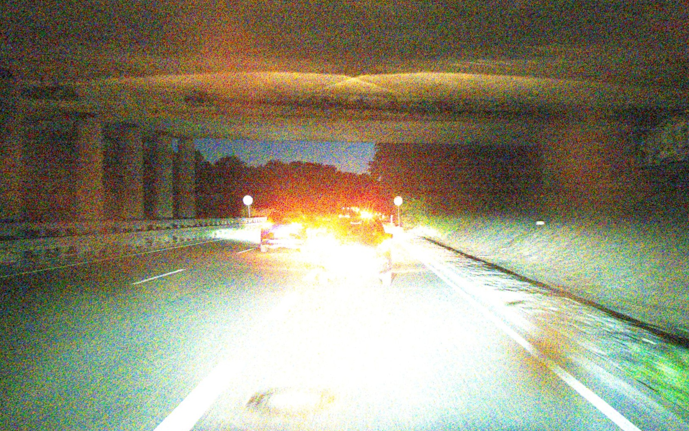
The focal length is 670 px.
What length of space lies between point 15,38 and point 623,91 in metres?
19.1

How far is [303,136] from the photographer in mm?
39812

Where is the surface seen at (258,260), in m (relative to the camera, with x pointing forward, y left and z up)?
(23.33, 2.97, -1.49)

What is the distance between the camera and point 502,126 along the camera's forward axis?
104 ft

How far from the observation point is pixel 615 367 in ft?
21.5

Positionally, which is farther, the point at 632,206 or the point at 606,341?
the point at 632,206

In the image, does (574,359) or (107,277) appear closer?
(574,359)

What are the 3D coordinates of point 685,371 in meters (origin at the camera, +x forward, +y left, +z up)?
(6.04, -3.13, -1.36)

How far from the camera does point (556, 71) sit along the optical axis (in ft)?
64.1

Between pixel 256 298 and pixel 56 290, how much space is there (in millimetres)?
4304

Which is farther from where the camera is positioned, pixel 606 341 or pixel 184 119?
pixel 184 119

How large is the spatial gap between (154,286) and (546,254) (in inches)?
553

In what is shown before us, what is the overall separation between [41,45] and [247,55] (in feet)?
15.9

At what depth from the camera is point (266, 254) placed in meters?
27.0

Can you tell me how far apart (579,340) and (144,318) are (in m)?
6.25

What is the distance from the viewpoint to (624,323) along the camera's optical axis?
31.0 feet

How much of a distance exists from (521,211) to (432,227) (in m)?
16.7

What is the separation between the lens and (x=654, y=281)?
1405 cm

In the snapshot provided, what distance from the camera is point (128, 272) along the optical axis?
1801 centimetres

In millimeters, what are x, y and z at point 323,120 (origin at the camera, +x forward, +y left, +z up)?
(28813, 888, 3877)

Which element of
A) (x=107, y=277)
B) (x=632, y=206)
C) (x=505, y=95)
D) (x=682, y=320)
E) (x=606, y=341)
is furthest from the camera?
(x=505, y=95)

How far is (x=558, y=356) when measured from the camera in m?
7.52

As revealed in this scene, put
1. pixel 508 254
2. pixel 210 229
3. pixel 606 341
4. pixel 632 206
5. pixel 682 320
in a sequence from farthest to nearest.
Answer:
pixel 210 229, pixel 508 254, pixel 632 206, pixel 682 320, pixel 606 341
